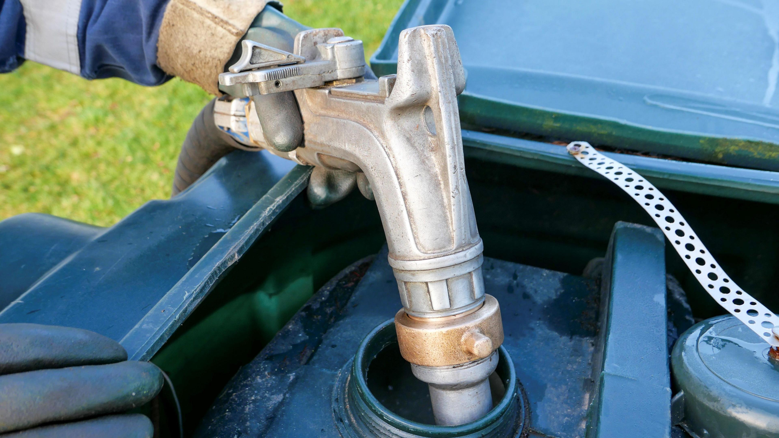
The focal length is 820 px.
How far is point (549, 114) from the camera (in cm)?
51.2
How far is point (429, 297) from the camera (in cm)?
41.3
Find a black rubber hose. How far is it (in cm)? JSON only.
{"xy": [201, 149], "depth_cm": 62.5}
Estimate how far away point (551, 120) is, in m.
0.51
